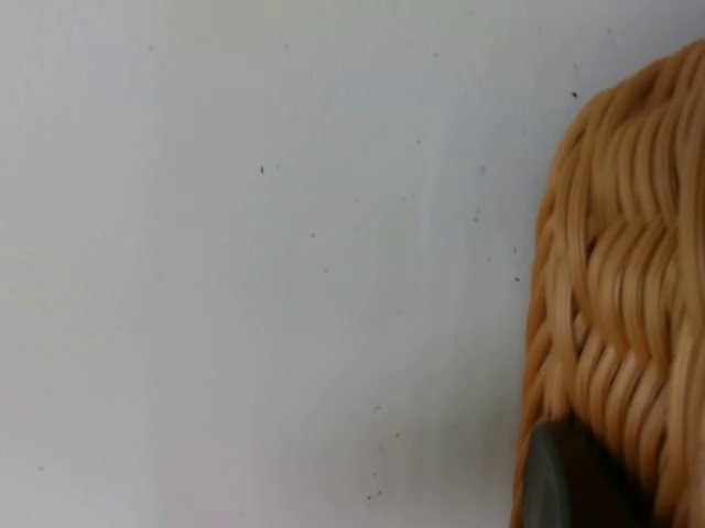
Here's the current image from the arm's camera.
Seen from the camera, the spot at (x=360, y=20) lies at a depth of 0.139 meters.
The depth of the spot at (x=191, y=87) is 0.127 meters.
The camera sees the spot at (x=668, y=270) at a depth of 0.078 meters.
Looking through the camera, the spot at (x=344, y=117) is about 0.142 meters away.
